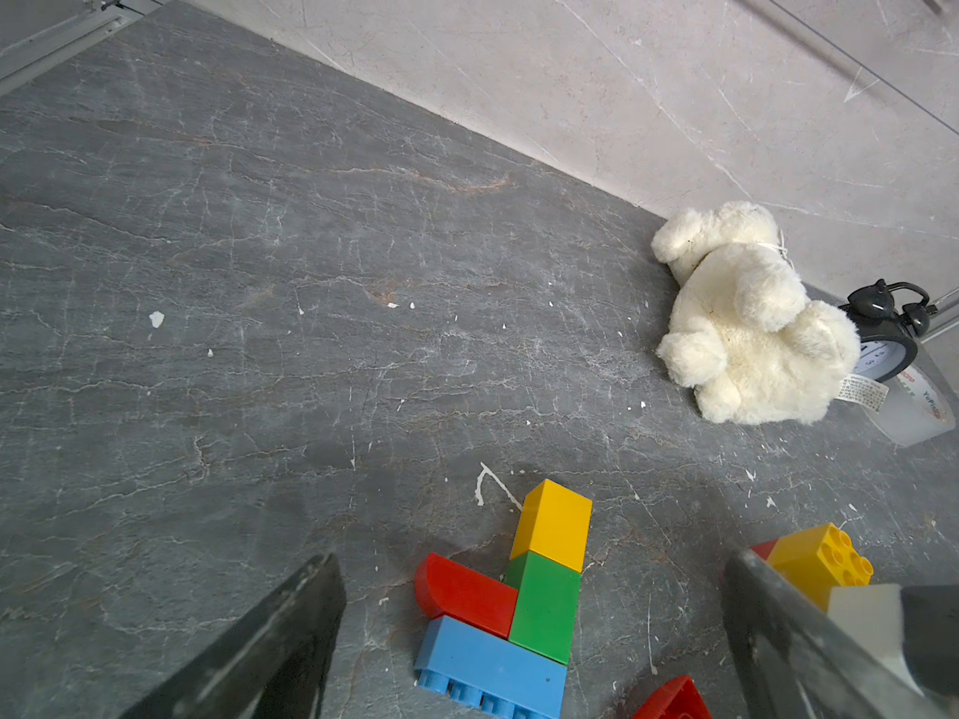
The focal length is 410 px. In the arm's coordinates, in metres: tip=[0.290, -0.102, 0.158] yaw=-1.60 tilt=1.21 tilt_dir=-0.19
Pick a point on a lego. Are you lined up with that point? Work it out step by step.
Lego: pixel (457, 592)
Spot straight below the gripper: (421, 646)
Error right in the picture ≈ 0.010 m
Error up in the picture ≈ 0.018 m
Picture right, in the arm's axes = (cos(yaw), sin(yaw)) = (cos(-1.60), sin(-1.60)) = (-0.029, -1.000)
Picture up, in the arm's axes = (-sin(yaw), cos(yaw)) = (1.000, -0.029)
Move = error right × picture right + error up × picture up = 0.010 × (-0.029, -1.000) + 0.018 × (1.000, -0.029) = (0.018, -0.011) m
Target = tip + move = (0.290, -0.102) + (0.018, -0.011) = (0.308, -0.113) m
Length of the move = √(0.018² + (-0.011)²) = 0.021 m
Lined up (within 0.02 m)? 0.021 ≥ 0.02, so no
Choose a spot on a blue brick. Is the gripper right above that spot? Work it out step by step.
Blue brick: pixel (494, 676)
Spot straight below the gripper: (421, 646)
Error right in the picture ≈ 0.030 m
Error up in the picture ≈ -0.010 m
Picture right, in the arm's axes = (cos(yaw), sin(yaw)) = (cos(-1.60), sin(-1.60)) = (-0.029, -1.000)
Picture up, in the arm's axes = (-sin(yaw), cos(yaw)) = (1.000, -0.029)
Move = error right × picture right + error up × picture up = 0.030 × (-0.029, -1.000) + (-0.010) × (1.000, -0.029) = (-0.011, -0.030) m
Target = tip + move = (0.290, -0.102) + (-0.011, -0.030) = (0.279, -0.132) m
Length of the move = √((-0.011)² + (-0.030)²) = 0.032 m
Lined up (within 0.02 m)? 0.032 ≥ 0.02, so no
